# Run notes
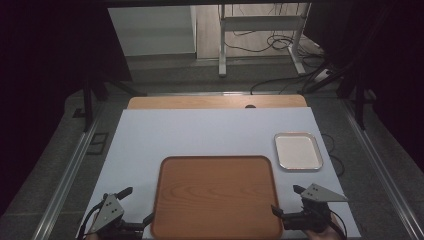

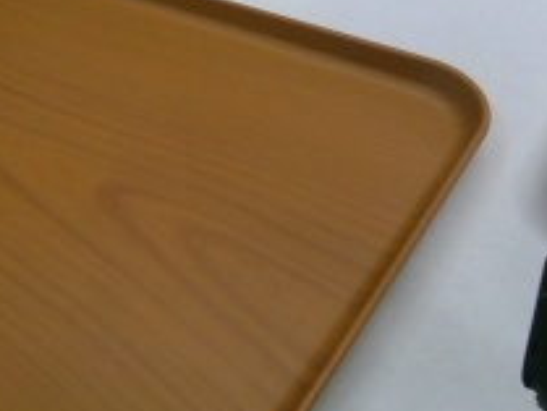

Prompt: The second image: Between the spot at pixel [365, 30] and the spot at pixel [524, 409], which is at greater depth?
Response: the spot at pixel [365, 30]

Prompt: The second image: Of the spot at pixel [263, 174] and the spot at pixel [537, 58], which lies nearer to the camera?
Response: the spot at pixel [263, 174]

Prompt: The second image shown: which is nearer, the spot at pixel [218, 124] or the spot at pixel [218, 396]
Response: the spot at pixel [218, 396]

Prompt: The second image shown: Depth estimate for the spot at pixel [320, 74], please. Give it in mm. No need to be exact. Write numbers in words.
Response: two hundred sixty-four millimetres

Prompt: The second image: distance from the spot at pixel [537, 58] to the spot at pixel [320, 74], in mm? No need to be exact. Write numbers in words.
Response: ninety-six millimetres

